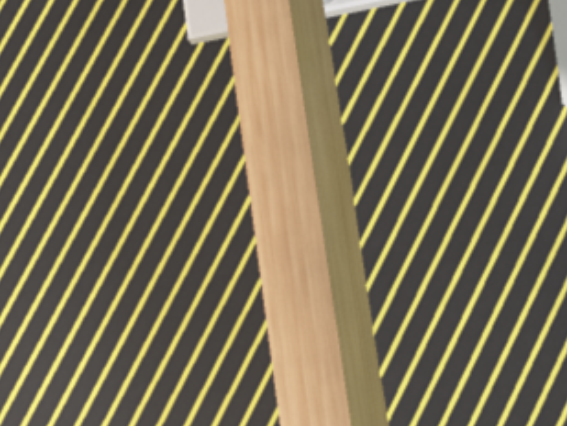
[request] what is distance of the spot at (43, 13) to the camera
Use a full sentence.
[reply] The scene depth at the spot at (43, 13) is 108.2 cm.
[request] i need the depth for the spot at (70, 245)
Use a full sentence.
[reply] Along the camera's viewing axis, the spot at (70, 245) is 103.7 cm out.
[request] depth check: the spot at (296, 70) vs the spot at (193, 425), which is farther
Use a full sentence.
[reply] From the camera's viewpoint, the farther of the spot at (296, 70) and the spot at (193, 425) is the spot at (193, 425).
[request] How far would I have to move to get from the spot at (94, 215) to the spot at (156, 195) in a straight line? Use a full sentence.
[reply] Measured point to point, the spot at (94, 215) and the spot at (156, 195) are 3.8 cm apart.
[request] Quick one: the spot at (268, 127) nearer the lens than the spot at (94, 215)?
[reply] yes
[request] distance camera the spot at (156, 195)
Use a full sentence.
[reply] In this image, the depth of the spot at (156, 195) is roughly 103.6 cm.
